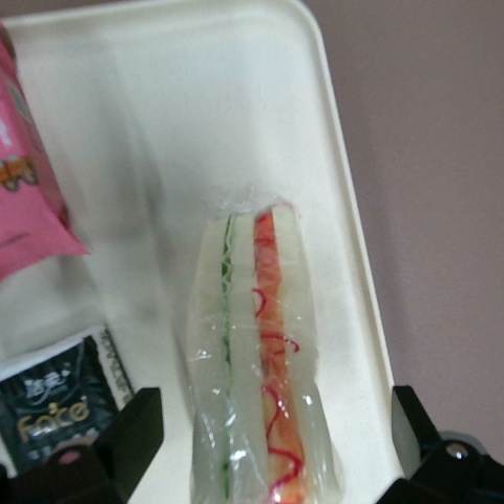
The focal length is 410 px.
Tell me how much farther the gripper must advance to line up with the cream tray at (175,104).
7.6 cm
Lateral shift needed to align the end effector with the pink snack pack?
Left 12.1 cm
is the gripper right of the cream tray
Yes
My camera shows the small black box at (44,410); should I move up or down in this frame to point straight at it?
Down
how much left or right till im lined up with the small black box
Left 11.2 cm
How far left/right must the TCP travel to sit in line with the sandwich?
Left 0.7 cm
